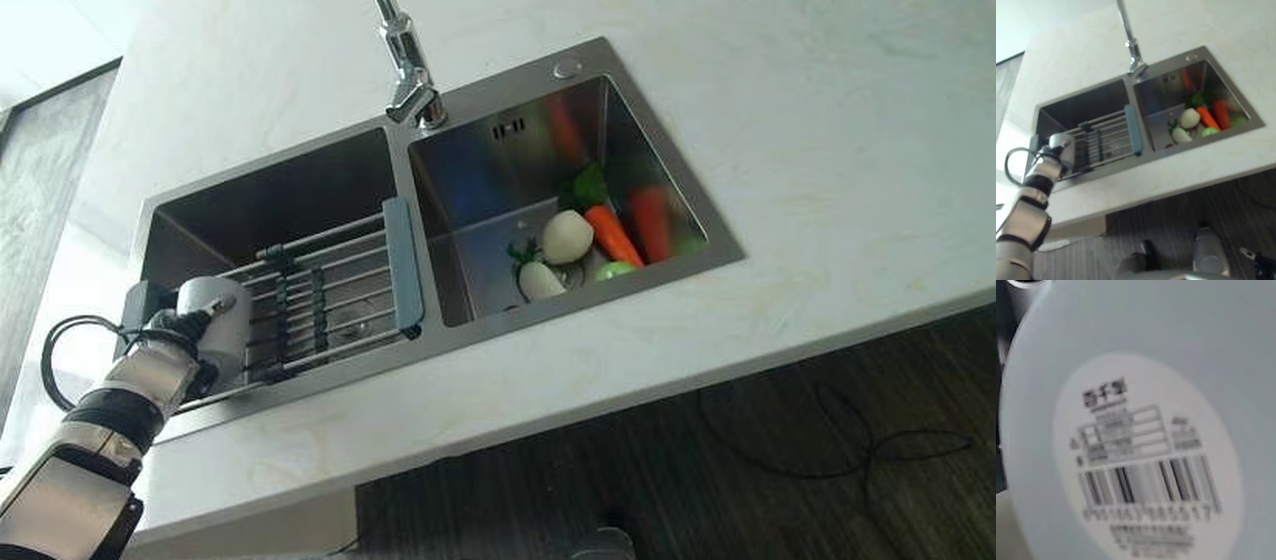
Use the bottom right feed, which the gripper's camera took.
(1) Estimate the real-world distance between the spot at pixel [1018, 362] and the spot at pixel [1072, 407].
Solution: around 0.7 inches
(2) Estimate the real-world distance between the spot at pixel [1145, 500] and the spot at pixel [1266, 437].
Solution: around 1.1 inches
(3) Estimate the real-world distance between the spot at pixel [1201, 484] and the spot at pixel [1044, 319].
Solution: around 1.9 inches
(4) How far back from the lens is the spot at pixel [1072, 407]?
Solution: around 3.0 inches
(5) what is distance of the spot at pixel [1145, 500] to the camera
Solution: around 2.8 inches
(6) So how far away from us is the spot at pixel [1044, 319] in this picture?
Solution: around 3.0 inches
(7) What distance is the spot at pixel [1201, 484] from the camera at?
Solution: around 2.5 inches
